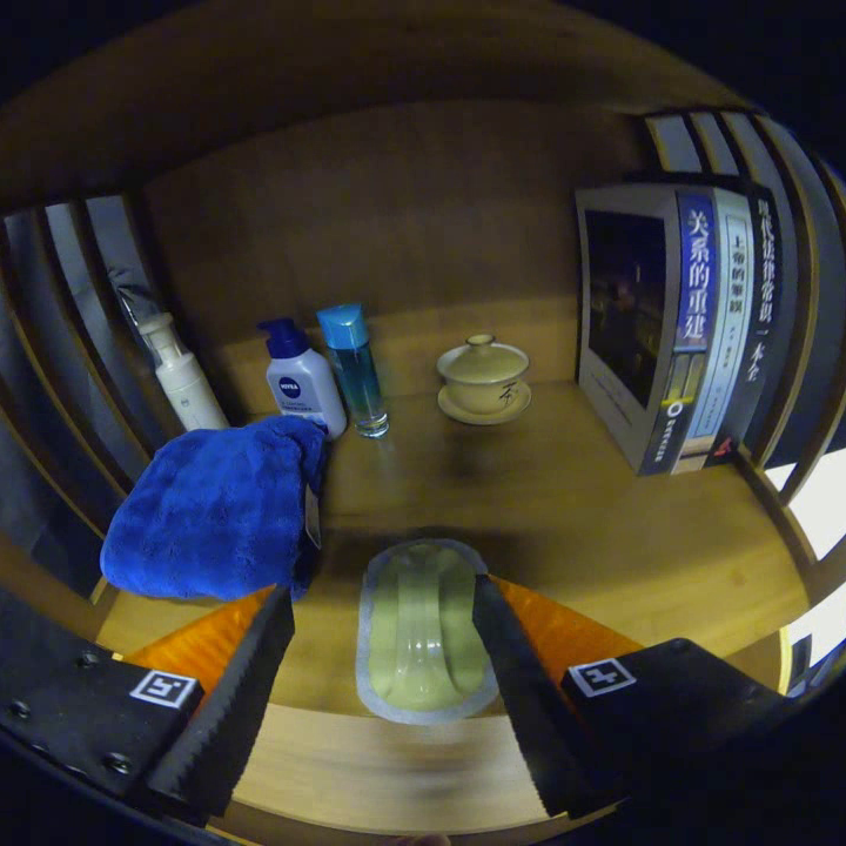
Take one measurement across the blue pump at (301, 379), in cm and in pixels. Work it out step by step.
Physical size: about 6.3 cm
Endpoints: (270, 391), (330, 368)
Apparent size = sqrt((330 - 270)^2 + (391 - 368)^2) = 64 px
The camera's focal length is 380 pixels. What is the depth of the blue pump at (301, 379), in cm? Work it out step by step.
Distance from the camera = focal length * physical size / apparent size = 380 * 6.3 / 64 = 37.4 cm
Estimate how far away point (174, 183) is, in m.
0.289
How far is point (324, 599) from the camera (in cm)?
21.3
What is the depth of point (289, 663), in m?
0.174
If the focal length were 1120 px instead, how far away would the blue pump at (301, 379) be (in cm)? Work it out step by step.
Distance from the camera = focal length * physical size / apparent size = 1120 * 6.3 / 64 = 110.2 cm
